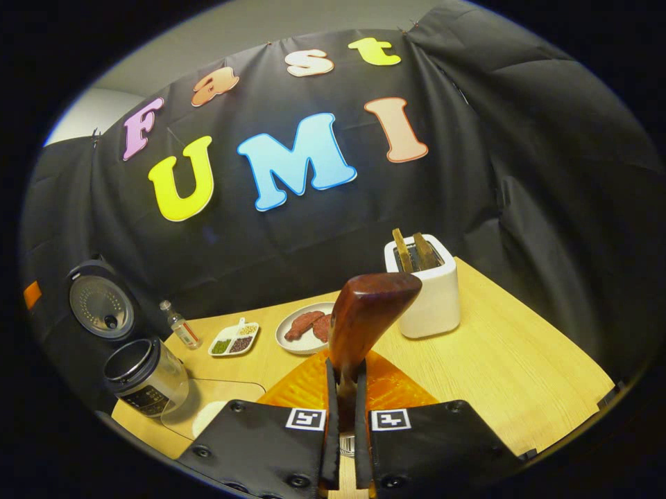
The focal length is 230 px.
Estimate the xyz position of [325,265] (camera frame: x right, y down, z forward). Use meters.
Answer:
(-0.028, 0.061, 0.762)

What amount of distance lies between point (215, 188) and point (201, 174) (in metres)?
0.093

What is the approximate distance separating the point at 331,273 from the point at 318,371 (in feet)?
2.193

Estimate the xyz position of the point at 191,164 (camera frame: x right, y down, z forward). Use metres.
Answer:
(-0.554, -0.370, 0.666)

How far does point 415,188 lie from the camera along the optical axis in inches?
27.62

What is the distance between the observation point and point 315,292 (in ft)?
2.583

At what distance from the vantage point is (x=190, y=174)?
2.214 ft

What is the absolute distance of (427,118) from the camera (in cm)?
63.4

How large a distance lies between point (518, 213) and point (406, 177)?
1.411 feet

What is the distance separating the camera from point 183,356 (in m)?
0.534

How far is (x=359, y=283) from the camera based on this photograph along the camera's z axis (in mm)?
81

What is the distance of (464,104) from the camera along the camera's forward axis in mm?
554

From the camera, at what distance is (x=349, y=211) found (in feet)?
2.364

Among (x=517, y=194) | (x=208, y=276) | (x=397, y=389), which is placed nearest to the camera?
(x=397, y=389)

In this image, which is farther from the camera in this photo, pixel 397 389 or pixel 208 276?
pixel 208 276

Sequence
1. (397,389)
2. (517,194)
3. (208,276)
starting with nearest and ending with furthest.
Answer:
(397,389)
(517,194)
(208,276)

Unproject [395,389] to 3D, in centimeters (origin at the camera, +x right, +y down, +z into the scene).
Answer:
(2.8, 7.5, 8.2)

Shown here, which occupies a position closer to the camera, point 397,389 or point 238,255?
point 397,389

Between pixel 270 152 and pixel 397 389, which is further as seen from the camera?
pixel 270 152

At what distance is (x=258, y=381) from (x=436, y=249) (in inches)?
18.86

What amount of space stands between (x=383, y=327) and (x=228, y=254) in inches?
30.55

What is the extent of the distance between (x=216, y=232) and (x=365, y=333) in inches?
30.97

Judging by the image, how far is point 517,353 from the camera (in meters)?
0.224
